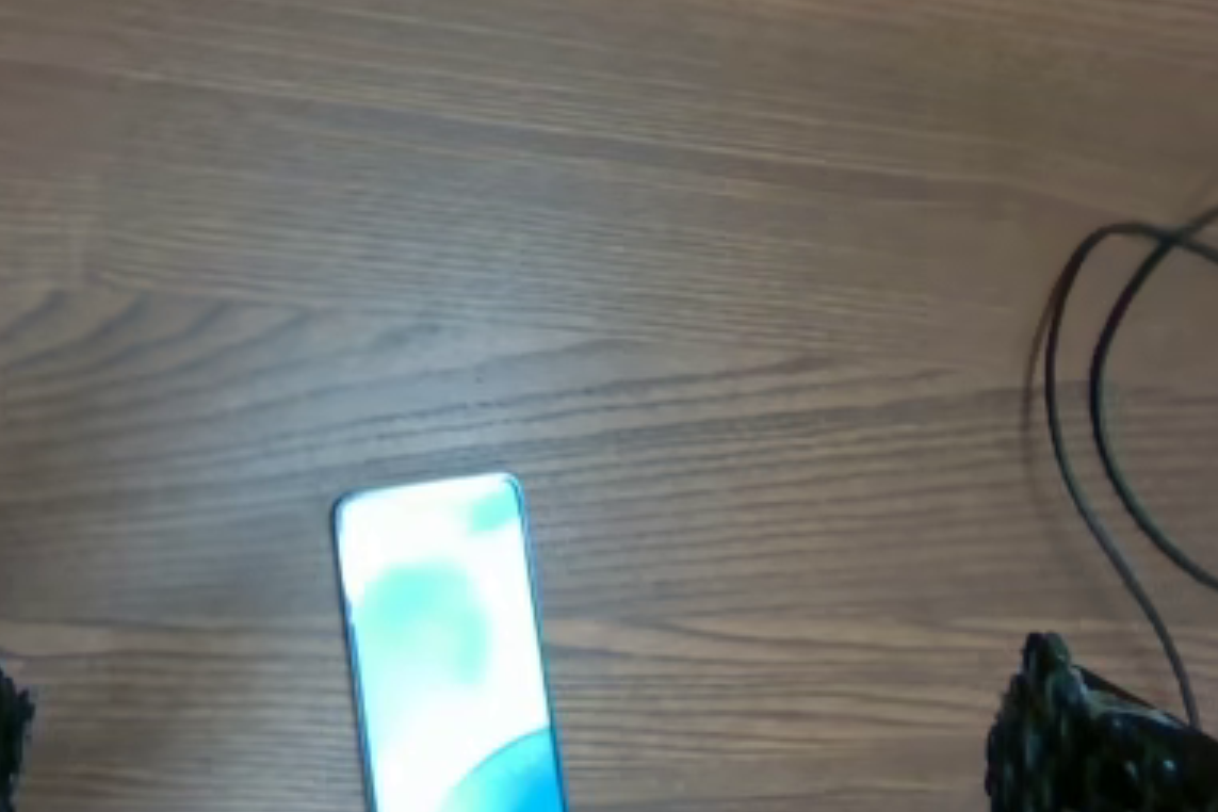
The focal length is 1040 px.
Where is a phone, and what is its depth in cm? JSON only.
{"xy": [452, 692], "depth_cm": 40.3}
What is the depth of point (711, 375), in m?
0.471
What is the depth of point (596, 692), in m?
0.428
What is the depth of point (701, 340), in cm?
47.3
